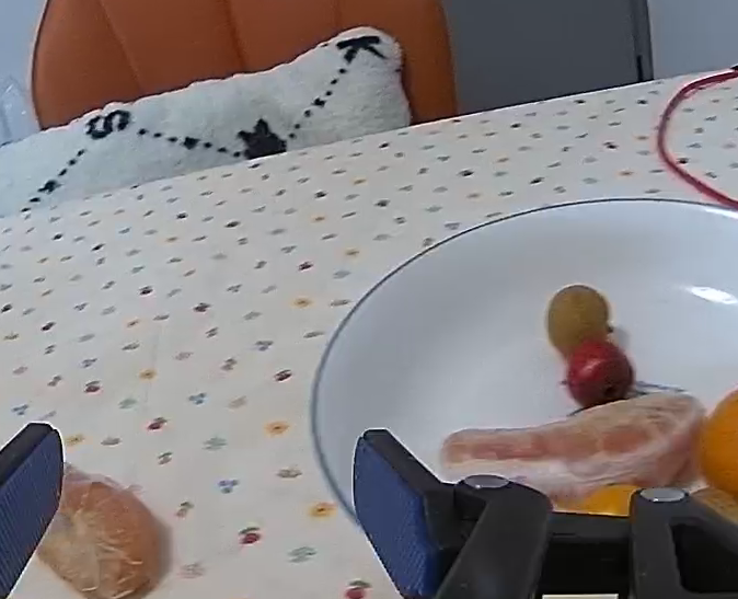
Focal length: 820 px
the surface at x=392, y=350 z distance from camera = 12 in
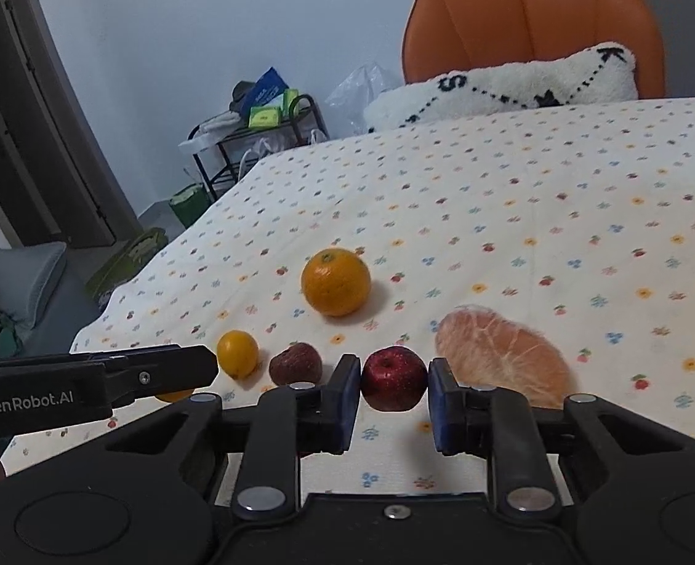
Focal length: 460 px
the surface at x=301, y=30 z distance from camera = 69 in
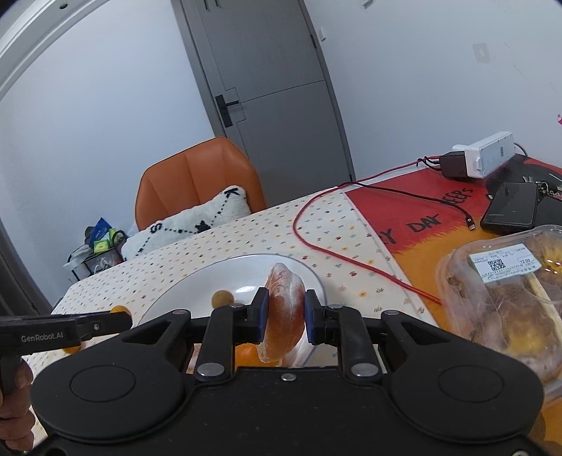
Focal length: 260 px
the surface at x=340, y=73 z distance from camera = 55 in
